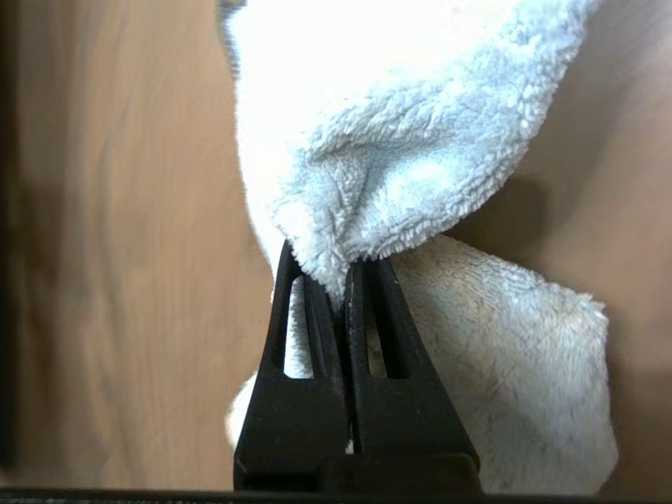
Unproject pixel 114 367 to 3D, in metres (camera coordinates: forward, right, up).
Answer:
(0.253, -0.131, -0.068)

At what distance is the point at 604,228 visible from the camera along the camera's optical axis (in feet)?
0.407

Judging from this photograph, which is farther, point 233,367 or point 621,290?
point 233,367

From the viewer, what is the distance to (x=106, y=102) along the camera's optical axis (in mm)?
200

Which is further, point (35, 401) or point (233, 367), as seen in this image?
point (35, 401)

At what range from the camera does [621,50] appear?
113 millimetres

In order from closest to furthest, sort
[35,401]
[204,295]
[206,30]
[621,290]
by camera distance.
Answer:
1. [621,290]
2. [206,30]
3. [204,295]
4. [35,401]

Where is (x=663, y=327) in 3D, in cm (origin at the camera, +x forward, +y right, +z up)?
(12.4, 8.4, -2.0)

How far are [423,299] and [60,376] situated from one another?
25.0 cm

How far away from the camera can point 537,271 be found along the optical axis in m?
0.133

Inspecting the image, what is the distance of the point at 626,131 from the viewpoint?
116 mm

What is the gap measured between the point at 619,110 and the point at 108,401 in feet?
0.924

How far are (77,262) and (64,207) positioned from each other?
0.102 ft

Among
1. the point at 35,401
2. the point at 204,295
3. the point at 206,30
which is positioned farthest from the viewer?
the point at 35,401

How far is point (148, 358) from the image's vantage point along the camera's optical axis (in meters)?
0.244

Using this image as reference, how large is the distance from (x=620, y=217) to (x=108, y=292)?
0.763 feet

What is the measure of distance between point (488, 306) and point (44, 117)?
0.736 ft

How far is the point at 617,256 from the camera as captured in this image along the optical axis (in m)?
0.124

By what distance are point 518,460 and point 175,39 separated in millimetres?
188

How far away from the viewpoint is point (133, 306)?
23.7cm

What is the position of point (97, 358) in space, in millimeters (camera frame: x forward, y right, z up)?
(255, -143, -64)

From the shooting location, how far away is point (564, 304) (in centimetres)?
12.9

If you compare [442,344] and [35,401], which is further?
[35,401]
